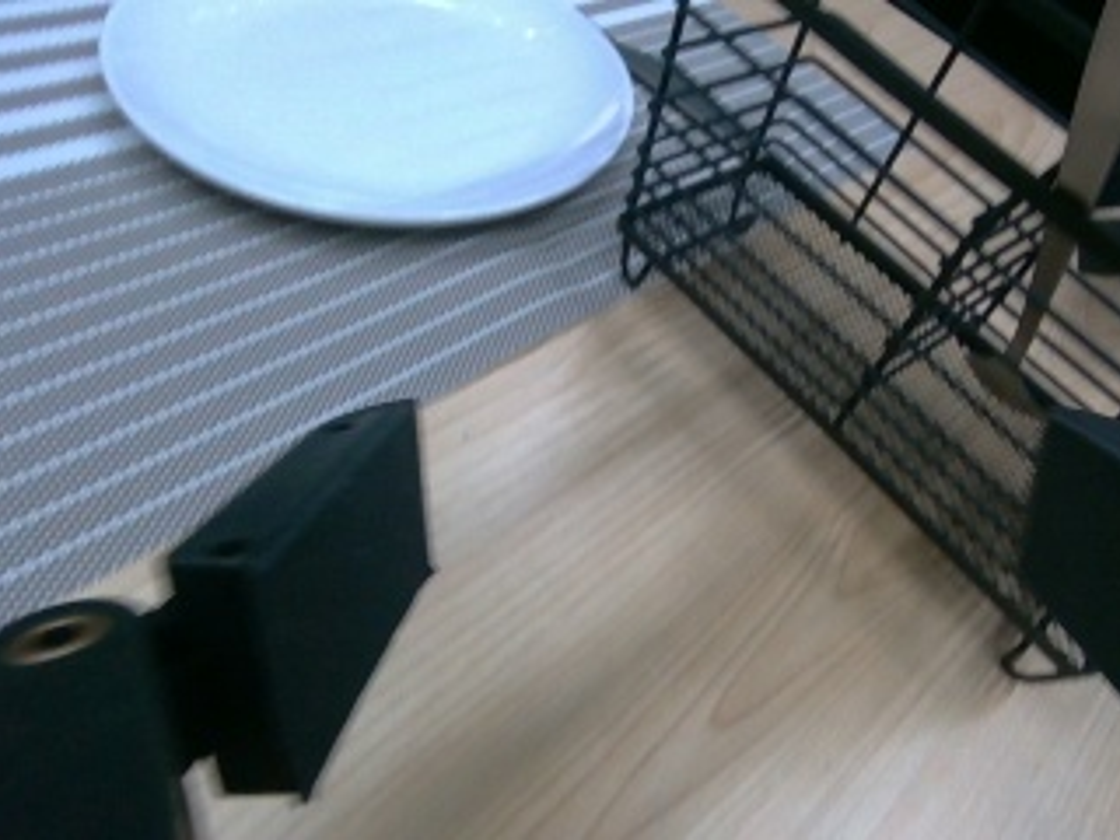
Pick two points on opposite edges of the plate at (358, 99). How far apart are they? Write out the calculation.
True size ≈ 18.6 cm
Opposite edges: (124, 113), (631, 113)
Apparent size = 631 − 124 = 507 px
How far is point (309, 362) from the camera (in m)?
0.239
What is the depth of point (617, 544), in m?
0.228
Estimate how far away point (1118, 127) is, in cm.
15.0
